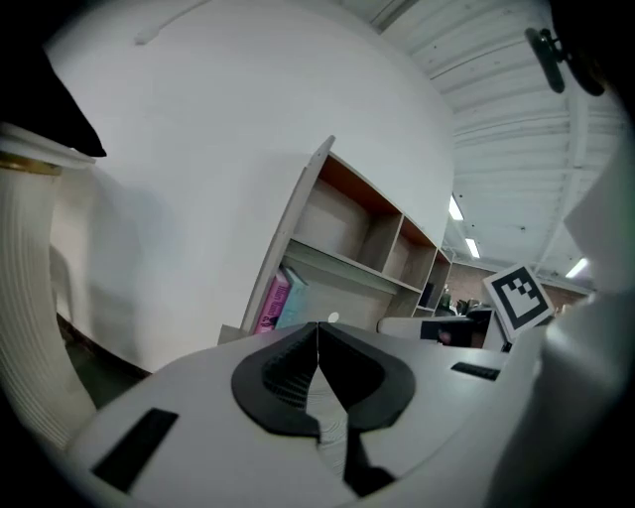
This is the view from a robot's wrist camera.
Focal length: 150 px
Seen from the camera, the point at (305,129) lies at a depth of 15.8 in.
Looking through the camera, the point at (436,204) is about 29.0 in away.
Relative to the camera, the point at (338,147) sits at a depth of 17.9 in.
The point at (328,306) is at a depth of 21.2 in.
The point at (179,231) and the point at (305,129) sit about 19.0 in from each other.
